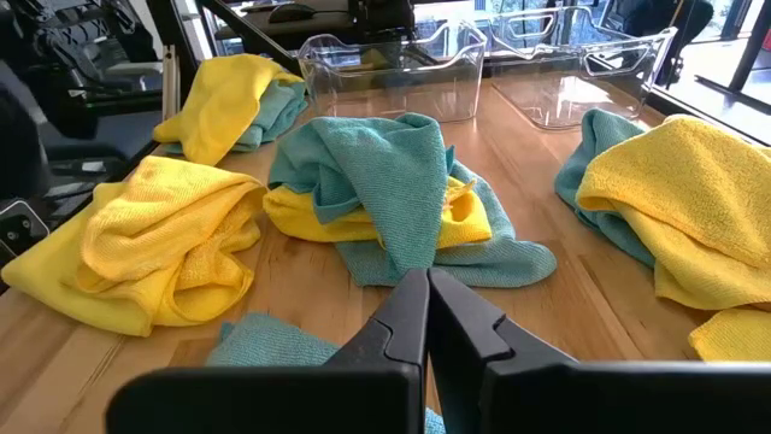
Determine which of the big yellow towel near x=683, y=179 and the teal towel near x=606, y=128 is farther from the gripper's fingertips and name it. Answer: teal towel
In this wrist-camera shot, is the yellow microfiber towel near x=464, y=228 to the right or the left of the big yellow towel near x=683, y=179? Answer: left
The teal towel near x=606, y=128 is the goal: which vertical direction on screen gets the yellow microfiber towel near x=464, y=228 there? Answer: up
